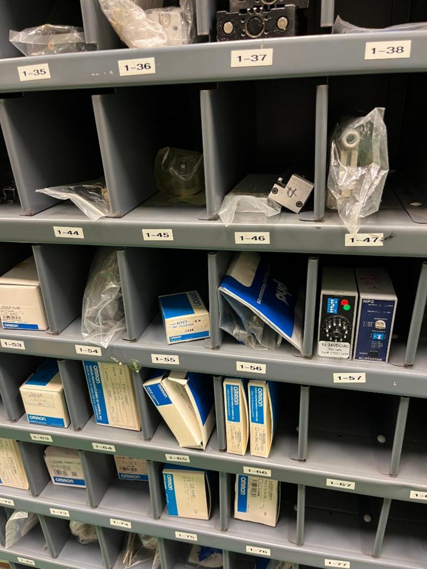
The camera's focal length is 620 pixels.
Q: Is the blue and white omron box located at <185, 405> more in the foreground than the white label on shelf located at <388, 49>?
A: No
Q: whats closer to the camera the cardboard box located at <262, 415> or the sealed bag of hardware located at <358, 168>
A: The sealed bag of hardware
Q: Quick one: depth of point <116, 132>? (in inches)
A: 29.9 in
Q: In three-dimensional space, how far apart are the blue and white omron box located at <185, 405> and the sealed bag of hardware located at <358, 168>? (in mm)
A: 397 mm
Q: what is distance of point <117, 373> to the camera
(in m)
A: 0.902 m
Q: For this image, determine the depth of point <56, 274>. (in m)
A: 0.861 m
